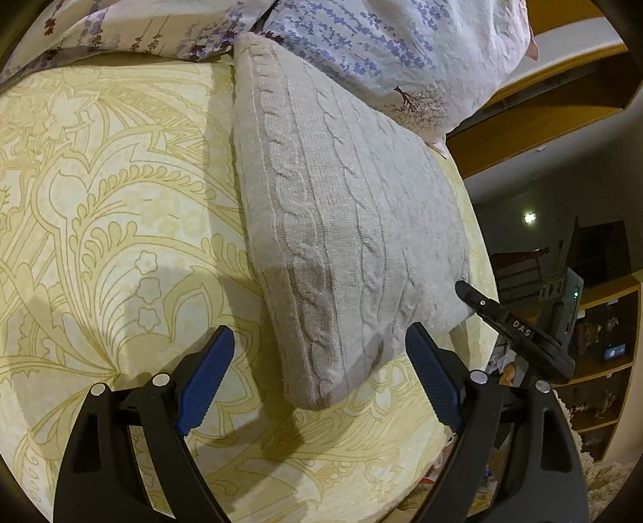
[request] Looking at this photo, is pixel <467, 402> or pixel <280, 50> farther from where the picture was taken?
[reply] Pixel <280, 50> lies farther out.
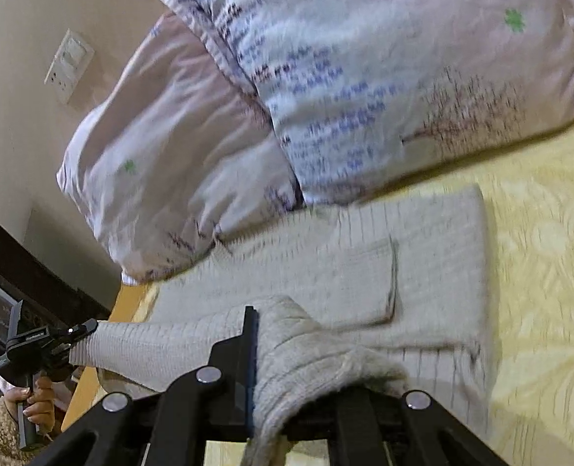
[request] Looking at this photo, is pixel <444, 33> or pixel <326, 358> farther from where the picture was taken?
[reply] Pixel <444, 33> lies farther out.
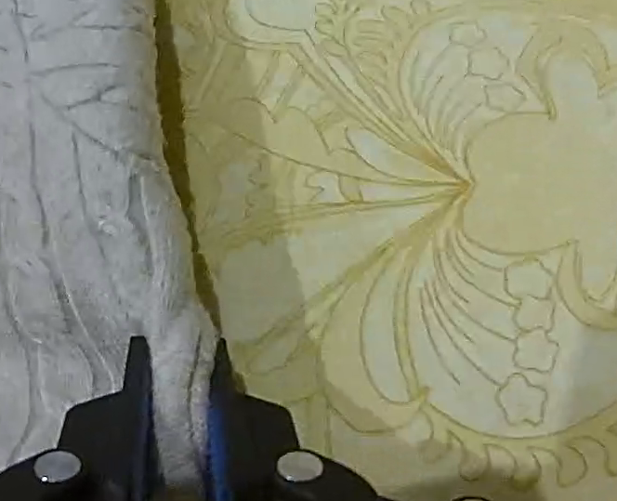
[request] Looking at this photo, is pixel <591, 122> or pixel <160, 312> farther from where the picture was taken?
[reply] Pixel <591, 122> lies farther out.
